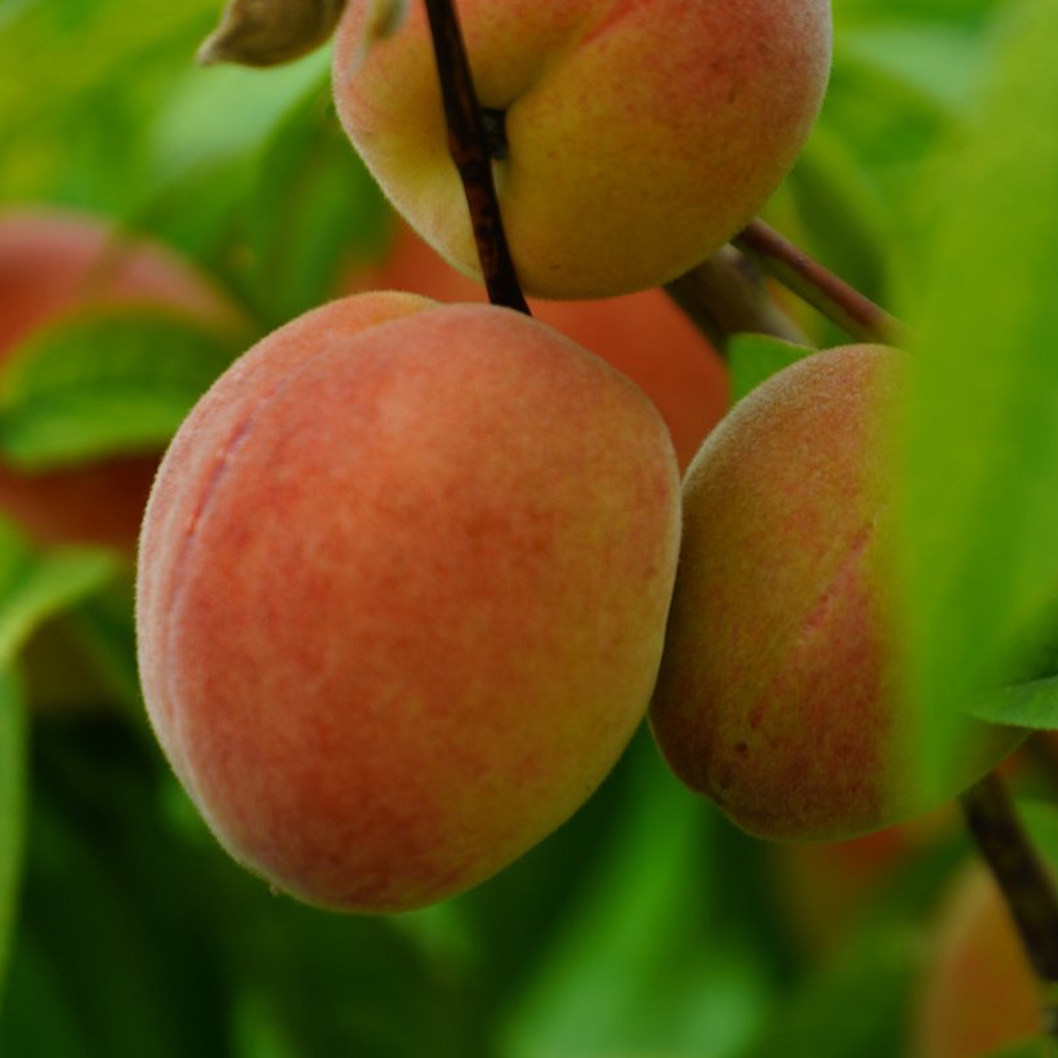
Q: If I'm looking through this camera, how far away is the ripe peach at [402, 593]? Tell me briefly.
A: Estimated at 0.360 m.
Q: Please estimate how far the ripe peach at [402, 593] lies from the point at [334, 339]. Tell me briefly.
A: Estimated: 0.040 m.
Q: Need to know if the point at [1014, 586] is further from the camera than the point at [334, 339]. Yes or no?
A: No.
